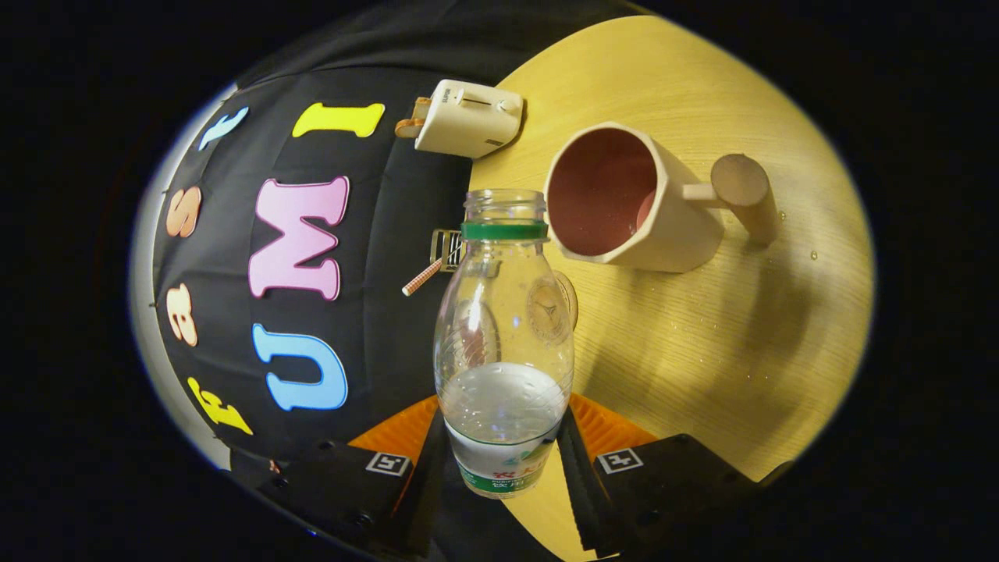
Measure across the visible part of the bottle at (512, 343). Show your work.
Actual span ≈ 5.5 cm
Opposite edges: (434, 343), (572, 343)
Span in the image = 572 - 434 = 138 px
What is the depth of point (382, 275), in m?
0.60
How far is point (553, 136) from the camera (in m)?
0.31
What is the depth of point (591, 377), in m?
0.25
